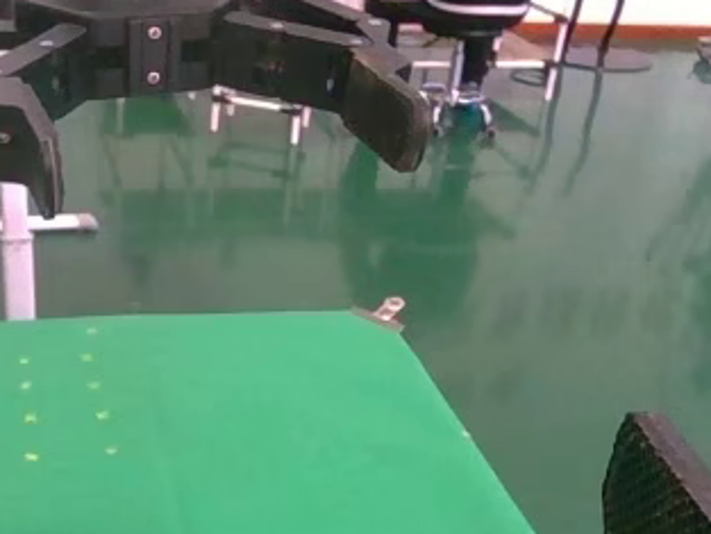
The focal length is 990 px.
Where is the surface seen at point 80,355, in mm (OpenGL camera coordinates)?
(-383, -123, -1341)

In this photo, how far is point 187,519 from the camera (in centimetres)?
105.2

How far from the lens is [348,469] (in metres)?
1.15

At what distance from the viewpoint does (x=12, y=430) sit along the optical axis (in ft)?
3.86

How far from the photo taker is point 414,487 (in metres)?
1.13

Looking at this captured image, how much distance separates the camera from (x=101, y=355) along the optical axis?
4.406 feet

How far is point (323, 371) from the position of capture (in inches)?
52.44

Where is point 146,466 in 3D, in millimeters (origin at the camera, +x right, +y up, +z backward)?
(-247, -235, -1131)

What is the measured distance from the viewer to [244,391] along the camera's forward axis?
128.3 centimetres

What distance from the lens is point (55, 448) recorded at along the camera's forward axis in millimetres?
1149

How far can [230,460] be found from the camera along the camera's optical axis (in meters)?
1.15

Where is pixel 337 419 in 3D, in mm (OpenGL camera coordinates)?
(-25, -192, -1240)
